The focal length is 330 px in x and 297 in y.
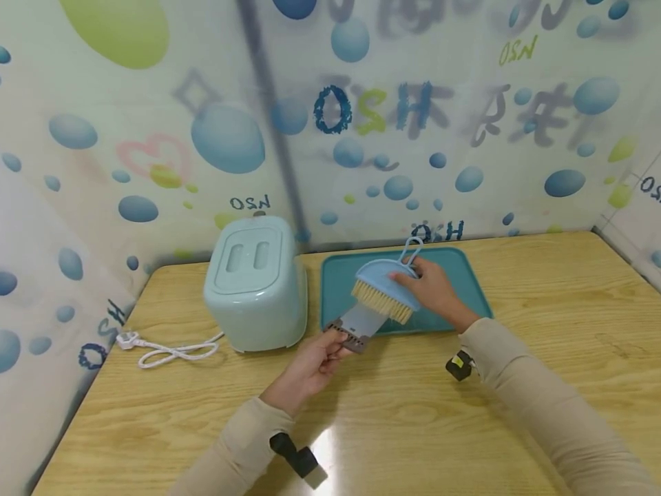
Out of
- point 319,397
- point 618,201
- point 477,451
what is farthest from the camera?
point 618,201

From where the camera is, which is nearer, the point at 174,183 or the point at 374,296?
the point at 374,296

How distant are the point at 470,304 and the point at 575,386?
0.19 meters

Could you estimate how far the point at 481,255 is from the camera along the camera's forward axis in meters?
0.69

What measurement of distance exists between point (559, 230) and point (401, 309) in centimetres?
47.0

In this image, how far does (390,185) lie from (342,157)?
0.11 meters

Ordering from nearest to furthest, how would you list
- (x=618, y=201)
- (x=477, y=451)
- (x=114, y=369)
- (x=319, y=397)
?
(x=477, y=451), (x=319, y=397), (x=114, y=369), (x=618, y=201)

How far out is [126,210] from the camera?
0.65 meters

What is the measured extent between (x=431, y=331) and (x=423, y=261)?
148 mm

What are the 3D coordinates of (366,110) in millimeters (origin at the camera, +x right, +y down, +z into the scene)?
(61, -256, 547)

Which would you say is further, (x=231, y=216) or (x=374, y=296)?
(x=231, y=216)

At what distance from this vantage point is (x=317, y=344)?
1.461 ft

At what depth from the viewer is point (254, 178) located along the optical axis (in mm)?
613

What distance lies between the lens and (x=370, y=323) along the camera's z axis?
50.7cm

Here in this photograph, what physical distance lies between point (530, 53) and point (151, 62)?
0.57 meters

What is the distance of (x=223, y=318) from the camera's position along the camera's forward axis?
1.602 feet

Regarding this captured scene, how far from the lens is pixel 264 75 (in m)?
0.48

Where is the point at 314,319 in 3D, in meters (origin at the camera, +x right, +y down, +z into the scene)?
(-0.028, 0.143, 0.595)

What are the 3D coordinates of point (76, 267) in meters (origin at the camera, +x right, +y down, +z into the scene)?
(-0.413, 0.036, 0.557)

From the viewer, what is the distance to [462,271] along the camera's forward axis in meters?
0.63

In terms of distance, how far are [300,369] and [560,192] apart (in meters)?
0.61

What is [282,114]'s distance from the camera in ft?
1.73

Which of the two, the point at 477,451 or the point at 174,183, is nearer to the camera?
the point at 477,451
